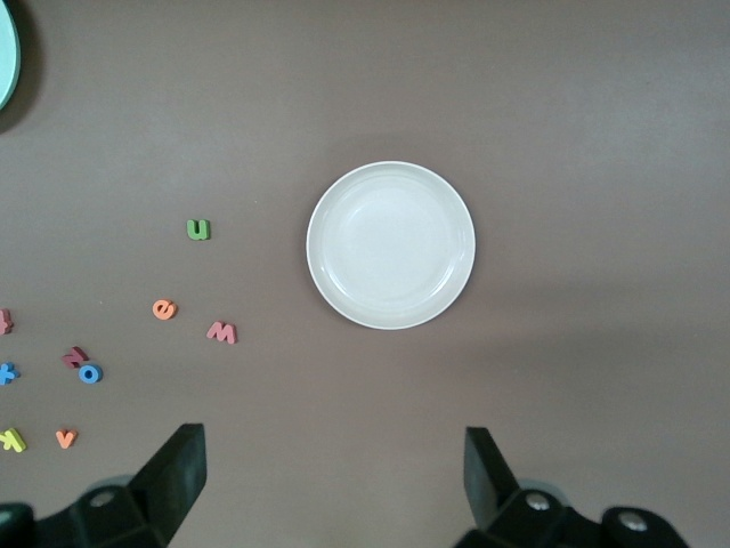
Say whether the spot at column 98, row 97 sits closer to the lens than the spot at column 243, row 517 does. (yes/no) yes
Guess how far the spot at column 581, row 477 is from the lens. 58.8 centimetres
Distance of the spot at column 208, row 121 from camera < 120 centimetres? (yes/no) yes
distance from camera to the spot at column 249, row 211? 53.8 centimetres
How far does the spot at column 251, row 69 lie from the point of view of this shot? 51.1 centimetres
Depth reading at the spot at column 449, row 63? 50.7 centimetres
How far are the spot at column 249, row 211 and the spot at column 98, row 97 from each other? 22.1 centimetres
